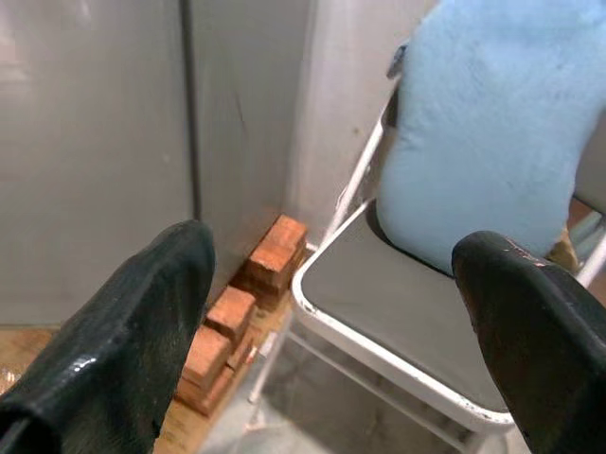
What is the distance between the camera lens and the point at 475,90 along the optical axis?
0.594 metres

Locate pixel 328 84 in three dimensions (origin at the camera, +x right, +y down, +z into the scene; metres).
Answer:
(0.055, -0.313, 0.857)

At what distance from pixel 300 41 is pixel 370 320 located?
21.23 inches

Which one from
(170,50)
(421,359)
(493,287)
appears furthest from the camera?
(421,359)

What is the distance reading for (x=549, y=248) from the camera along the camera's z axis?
602 millimetres

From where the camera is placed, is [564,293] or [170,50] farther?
[170,50]

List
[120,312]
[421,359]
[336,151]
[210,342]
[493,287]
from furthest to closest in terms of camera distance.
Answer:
[336,151]
[210,342]
[421,359]
[493,287]
[120,312]

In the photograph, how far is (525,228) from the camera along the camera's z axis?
23.78 inches

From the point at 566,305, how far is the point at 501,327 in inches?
0.71

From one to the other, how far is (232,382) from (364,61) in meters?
0.770

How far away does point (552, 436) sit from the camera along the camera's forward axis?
2.70 inches

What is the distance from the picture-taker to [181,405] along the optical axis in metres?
0.834

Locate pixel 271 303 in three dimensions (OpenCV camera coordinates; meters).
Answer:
(-0.084, 0.208, 1.003)

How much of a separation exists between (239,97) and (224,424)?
676 mm

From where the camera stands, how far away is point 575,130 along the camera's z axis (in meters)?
0.556

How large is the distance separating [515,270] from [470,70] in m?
0.614

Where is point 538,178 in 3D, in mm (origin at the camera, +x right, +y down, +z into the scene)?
(360, -70, 582)

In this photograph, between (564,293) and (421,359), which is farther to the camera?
(421,359)

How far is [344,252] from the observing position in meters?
0.701

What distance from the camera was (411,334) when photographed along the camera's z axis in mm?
580

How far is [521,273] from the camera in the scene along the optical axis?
75 millimetres

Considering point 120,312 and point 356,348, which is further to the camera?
point 356,348

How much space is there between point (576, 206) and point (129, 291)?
0.751 meters
